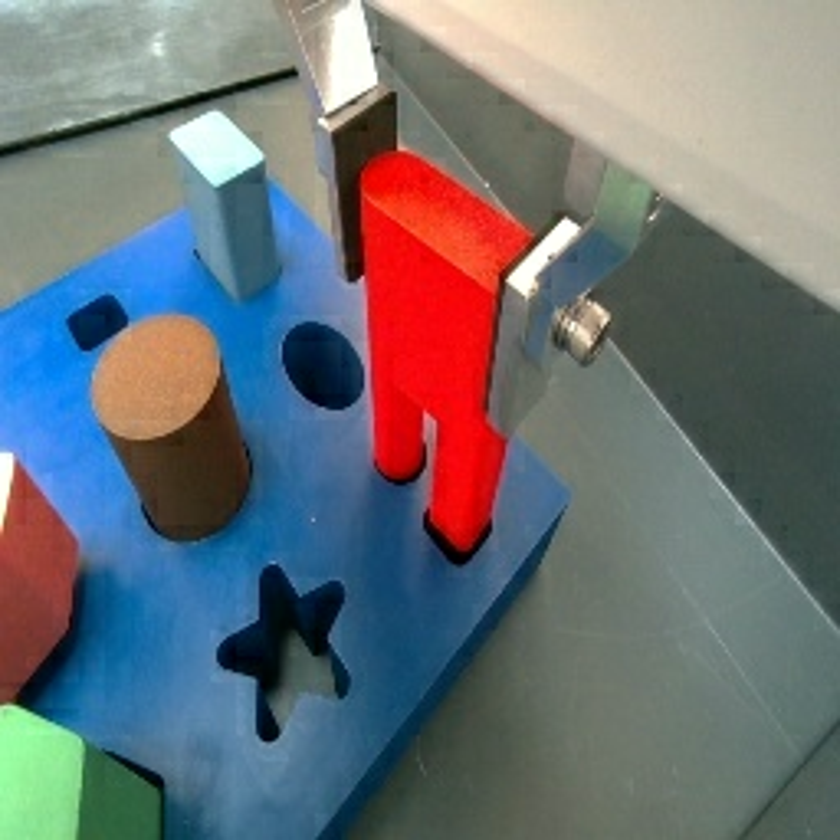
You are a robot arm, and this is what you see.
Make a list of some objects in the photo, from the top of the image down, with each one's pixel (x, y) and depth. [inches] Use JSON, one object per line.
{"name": "light blue rectangular block", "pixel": [221, 175], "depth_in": 8.4}
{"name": "brown cylinder", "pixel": [162, 401], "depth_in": 6.2}
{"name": "blue shape sorter board", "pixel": [136, 677], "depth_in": 6.6}

